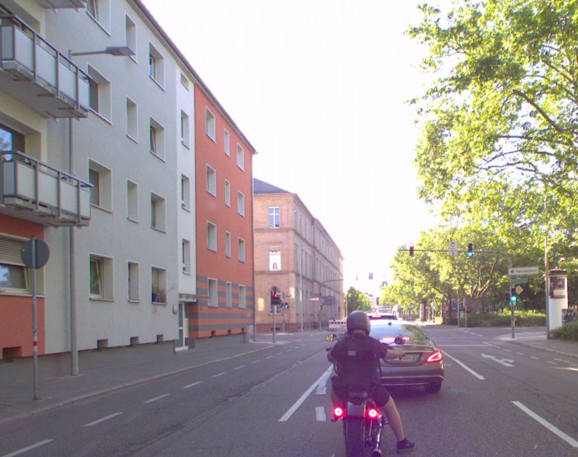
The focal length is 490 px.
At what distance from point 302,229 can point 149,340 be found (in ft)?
125

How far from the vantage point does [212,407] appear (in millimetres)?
8744

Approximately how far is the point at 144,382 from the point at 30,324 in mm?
2921

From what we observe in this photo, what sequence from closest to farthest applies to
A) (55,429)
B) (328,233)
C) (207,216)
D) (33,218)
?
(55,429)
(33,218)
(207,216)
(328,233)

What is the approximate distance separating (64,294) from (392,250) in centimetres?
6363

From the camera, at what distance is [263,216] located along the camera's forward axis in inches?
2004

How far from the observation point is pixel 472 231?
46.8 m

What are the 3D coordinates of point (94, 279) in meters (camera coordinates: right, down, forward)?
(-5.90, 1.70, 16.70)

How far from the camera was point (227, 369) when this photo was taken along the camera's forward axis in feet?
50.5

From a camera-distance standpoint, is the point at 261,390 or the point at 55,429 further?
the point at 261,390

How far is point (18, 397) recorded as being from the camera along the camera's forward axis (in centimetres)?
1067

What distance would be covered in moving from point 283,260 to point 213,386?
3831cm

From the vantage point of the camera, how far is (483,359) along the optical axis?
15.2 m

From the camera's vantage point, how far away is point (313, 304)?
60253mm

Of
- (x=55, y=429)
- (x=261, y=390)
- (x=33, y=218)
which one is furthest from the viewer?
(x=33, y=218)

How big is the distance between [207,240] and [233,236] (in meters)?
4.03

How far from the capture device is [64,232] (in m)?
14.6

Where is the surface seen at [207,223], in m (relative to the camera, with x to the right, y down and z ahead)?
(-3.70, -0.12, 25.38)

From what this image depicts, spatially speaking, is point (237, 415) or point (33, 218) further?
point (33, 218)

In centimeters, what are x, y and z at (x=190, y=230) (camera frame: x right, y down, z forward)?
(-413, 21, 2322)

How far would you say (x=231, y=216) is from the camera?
2896 centimetres

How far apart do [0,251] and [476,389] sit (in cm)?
1118

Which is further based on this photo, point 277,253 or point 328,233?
point 328,233
